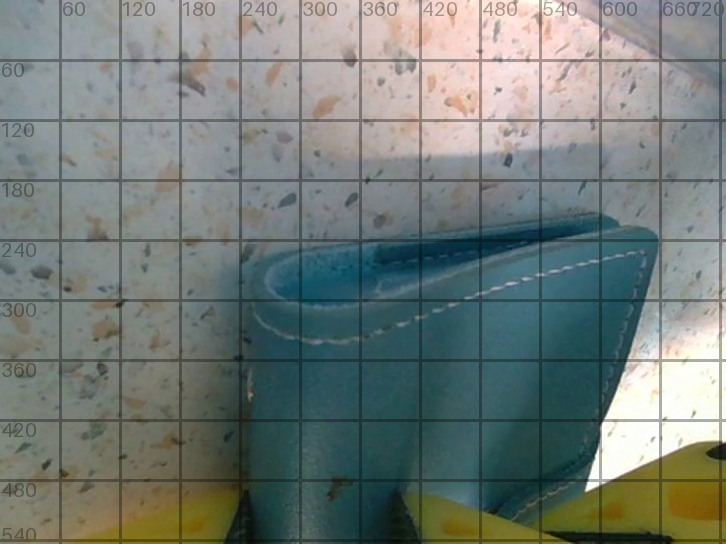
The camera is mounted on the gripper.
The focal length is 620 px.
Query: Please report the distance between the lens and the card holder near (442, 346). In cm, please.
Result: 8.1 centimeters.
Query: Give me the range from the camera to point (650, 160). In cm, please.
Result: 12.5 centimeters.
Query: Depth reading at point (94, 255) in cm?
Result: 6.7 centimeters.
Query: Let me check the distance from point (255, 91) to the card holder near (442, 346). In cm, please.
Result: 3.9 centimeters.
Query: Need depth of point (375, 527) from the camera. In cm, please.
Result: 8.8 centimeters.
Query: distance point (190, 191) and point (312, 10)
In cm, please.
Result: 2.5 centimeters.
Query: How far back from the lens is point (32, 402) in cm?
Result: 6.8 centimeters.
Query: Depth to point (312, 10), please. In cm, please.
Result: 7.2 centimeters.
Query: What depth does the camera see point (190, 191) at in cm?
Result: 7.1 centimeters.
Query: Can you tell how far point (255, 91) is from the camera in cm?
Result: 7.1 centimeters.
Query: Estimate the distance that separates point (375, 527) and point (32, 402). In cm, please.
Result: 4.9 centimeters.
